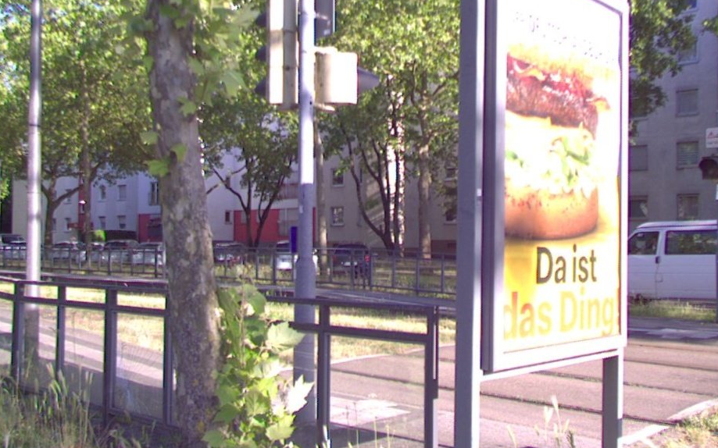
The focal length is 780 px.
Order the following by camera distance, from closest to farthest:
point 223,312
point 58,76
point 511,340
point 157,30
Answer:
point 157,30 → point 511,340 → point 223,312 → point 58,76

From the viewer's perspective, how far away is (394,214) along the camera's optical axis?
160ft

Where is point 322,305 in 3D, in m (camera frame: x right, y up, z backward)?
(-0.19, -0.40, -3.89)

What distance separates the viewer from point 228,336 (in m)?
11.3

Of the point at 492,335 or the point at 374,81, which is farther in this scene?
the point at 492,335

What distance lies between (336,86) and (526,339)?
6.91m

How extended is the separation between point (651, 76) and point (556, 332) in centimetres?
2831

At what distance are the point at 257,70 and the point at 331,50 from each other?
31917 mm

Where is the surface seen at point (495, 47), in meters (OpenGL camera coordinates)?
(0.58, 0.73, -3.31)

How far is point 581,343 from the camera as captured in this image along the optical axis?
36.6ft

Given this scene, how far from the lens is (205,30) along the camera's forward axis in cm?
356

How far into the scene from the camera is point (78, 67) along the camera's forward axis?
1133 inches

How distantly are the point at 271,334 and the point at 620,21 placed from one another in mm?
8253

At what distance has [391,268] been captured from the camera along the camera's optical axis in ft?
58.1

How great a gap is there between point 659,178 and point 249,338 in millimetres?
36751

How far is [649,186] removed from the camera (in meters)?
43.2

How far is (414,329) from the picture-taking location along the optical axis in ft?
40.5

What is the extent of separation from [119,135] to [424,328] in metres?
28.1

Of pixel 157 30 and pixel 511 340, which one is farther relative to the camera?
pixel 511 340

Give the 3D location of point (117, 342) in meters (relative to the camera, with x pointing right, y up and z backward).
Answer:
(-3.14, -1.50, -10.16)

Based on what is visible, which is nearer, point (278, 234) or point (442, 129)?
point (442, 129)

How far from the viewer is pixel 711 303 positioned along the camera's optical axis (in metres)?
14.0

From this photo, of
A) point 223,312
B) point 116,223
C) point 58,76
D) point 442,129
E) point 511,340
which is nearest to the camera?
point 511,340
